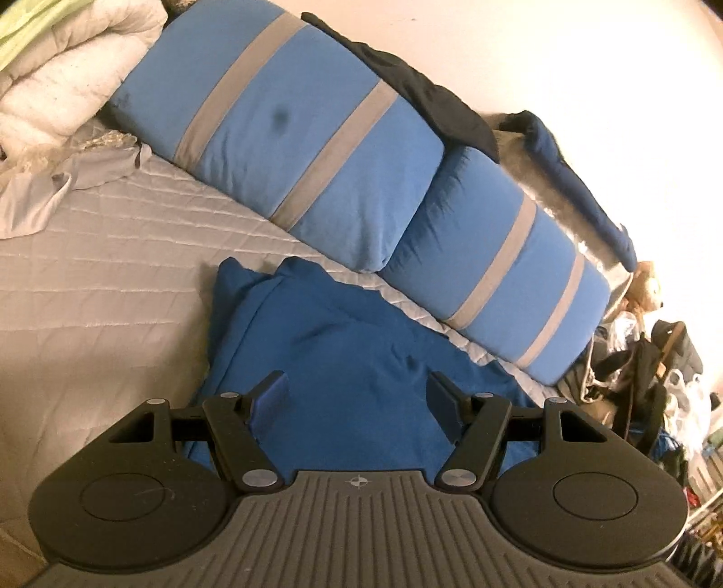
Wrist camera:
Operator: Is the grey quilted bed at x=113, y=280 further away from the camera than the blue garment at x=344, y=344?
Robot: no
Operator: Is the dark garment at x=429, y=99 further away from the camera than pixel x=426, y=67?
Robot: no
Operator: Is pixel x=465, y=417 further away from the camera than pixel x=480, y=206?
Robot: no
